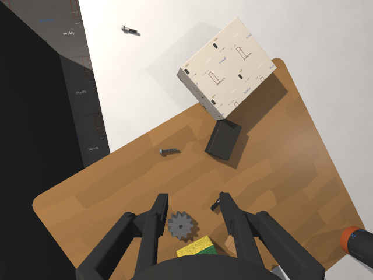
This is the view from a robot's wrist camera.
<question>How far past the fingertips, in the pointing direction, is the box near (x=226, y=70), in cm? Digits only.</question>
<answer>18.0</answer>
<question>Which gripper-frame move puts the fingers right at the block near (x=223, y=139), in cm?</question>
<answer>right 5.7, up 1.9, forward 18.7</answer>
<question>Looking at this wrist-camera photo, should the end effector go up or down to be pointed right at the gear?</question>
<answer>down</answer>
